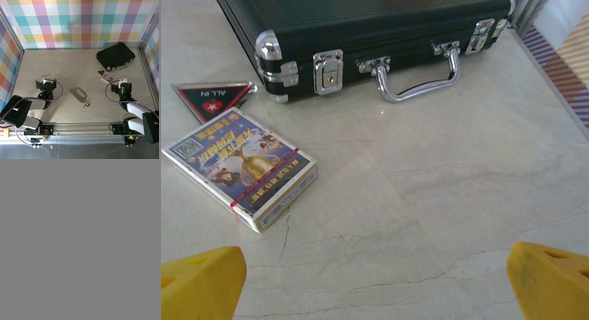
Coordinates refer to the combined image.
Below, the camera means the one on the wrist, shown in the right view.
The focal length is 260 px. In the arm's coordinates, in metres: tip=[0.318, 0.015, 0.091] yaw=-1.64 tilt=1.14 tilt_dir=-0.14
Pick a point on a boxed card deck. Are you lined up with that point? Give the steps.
Boxed card deck: at (245, 168)
Going straight down, the gripper lands at: (356, 304)
Error right in the picture: about -0.081 m
Error up in the picture: about 0.077 m
Picture right, in the arm's axes = (cos(yaw), sin(yaw)) = (cos(-1.64), sin(-1.64)) = (-0.069, -0.998)
Picture up, in the arm's axes = (-sin(yaw), cos(yaw)) = (0.998, -0.069)
Move = error right * picture right + error up * picture up = -0.081 * (-0.069, -0.998) + 0.077 * (0.998, -0.069) = (0.082, 0.076) m
Goal = tip + move = (0.318, 0.015) + (0.082, 0.076) = (0.400, 0.091) m
Distance to move = sqrt(0.082^2 + 0.076^2) = 0.112 m
Lined up (within 0.02 m)? 0.112 >= 0.02, so no
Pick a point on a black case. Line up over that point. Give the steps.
Black case: at (362, 34)
Going straight down, the gripper lands at: (356, 304)
Error right in the picture: about -0.009 m (as if seen from straight overhead; perspective puts the point's pixel right of the landing spot)
Error up in the picture: about 0.196 m
Picture right, in the arm's axes = (cos(yaw), sin(yaw)) = (cos(-1.64), sin(-1.64)) = (-0.069, -0.998)
Picture up, in the arm's axes = (-sin(yaw), cos(yaw)) = (0.998, -0.069)
Move = error right * picture right + error up * picture up = -0.009 * (-0.069, -0.998) + 0.196 * (0.998, -0.069) = (0.196, -0.005) m
Goal = tip + move = (0.318, 0.015) + (0.196, -0.005) = (0.514, 0.010) m
Distance to move = sqrt(0.196^2 + (-0.005)^2) = 0.196 m
Lined up before the move (within 0.02 m)? 0.196 >= 0.02, so no
